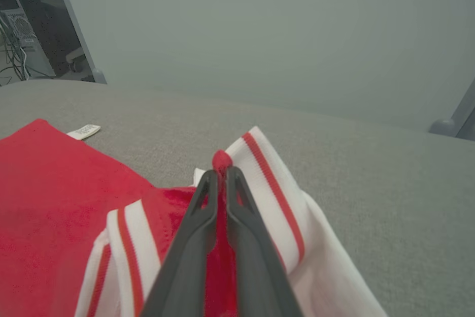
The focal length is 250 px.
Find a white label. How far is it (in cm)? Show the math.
Pixel: (83, 131)
Edges: (73, 137), (99, 126)
Apparent size = √((99 − 73)² + (137 − 126)²) = 28 px
Physical size ≈ 3.3 cm
Depth = focal length × physical size / apparent size = 250 × 3.3 / 28 = 29.5 cm
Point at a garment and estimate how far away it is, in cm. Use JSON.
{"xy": [11, 200], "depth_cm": 20.8}
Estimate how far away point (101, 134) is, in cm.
30.7
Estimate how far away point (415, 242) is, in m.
0.172
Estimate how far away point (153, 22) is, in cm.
59.3
